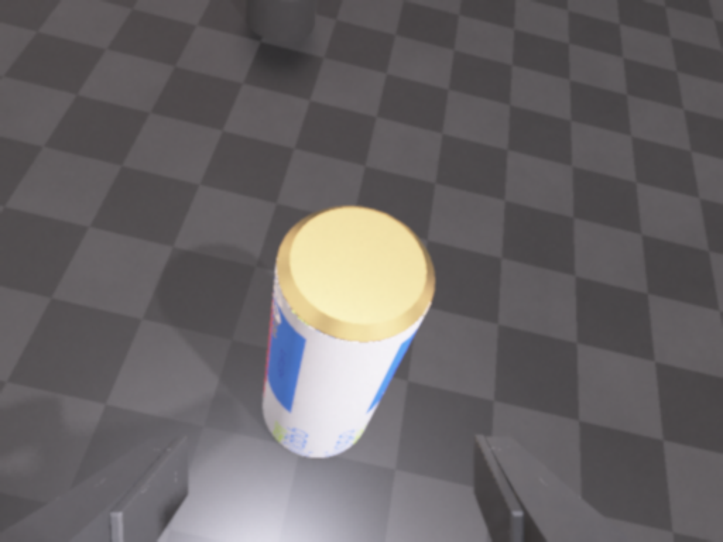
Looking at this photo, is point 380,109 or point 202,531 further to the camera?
point 380,109

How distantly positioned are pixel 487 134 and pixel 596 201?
88mm

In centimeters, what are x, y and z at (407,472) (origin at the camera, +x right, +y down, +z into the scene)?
(2.2, 9.8, 30.4)

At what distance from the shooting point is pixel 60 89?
1.310 feet

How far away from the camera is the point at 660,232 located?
0.42m

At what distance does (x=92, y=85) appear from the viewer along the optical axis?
406 millimetres

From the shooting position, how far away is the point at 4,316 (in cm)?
31.2

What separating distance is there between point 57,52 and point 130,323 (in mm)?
214

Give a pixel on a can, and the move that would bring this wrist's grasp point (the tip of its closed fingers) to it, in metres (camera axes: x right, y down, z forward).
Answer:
(341,323), offset (0.001, -0.029, 0.045)

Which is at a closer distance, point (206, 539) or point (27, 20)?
point (206, 539)

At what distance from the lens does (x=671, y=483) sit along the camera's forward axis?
0.32 m

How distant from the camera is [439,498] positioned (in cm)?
30.0

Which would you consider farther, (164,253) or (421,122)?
(421,122)

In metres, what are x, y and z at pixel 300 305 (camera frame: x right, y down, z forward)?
(-0.019, 0.011, 0.193)

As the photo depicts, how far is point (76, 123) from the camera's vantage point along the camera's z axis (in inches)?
15.22

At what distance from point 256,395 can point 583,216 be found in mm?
247

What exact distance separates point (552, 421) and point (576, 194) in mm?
169

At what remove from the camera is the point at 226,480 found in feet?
0.94
